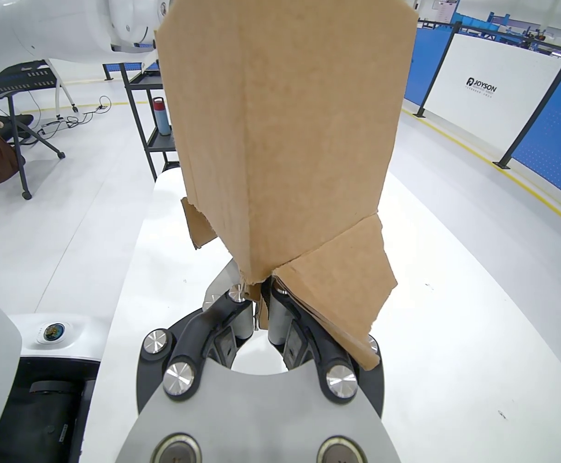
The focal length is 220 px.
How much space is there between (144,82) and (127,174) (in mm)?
692

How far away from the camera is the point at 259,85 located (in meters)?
0.045

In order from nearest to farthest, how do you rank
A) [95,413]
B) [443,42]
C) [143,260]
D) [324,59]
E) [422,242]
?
[324,59] → [95,413] → [143,260] → [422,242] → [443,42]

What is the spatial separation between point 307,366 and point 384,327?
0.927 feet

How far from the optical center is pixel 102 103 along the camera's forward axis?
228.9 centimetres

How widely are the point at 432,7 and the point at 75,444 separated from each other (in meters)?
4.968

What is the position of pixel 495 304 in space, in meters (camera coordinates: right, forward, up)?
(0.334, 0.337, -0.114)

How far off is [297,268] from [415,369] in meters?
0.291

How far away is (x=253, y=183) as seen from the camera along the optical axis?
2.24 inches

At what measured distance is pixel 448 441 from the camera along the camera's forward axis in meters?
0.218

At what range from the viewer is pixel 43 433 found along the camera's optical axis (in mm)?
425

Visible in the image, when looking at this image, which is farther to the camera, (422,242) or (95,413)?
(422,242)

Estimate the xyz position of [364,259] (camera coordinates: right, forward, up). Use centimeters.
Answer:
(3.1, 8.7, -1.1)

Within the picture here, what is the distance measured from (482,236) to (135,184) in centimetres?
234.2

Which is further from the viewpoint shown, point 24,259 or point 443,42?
point 443,42

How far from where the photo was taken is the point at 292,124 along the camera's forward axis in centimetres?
5.3

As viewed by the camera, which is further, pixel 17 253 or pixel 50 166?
pixel 50 166

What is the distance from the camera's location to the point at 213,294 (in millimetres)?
86

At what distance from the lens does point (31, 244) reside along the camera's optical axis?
0.988 m

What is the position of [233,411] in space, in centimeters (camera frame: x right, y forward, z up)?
(-1.2, 5.3, -4.5)

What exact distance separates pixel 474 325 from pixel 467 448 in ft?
0.511

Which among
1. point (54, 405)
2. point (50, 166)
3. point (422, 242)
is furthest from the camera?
point (50, 166)

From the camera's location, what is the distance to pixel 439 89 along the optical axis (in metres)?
2.649
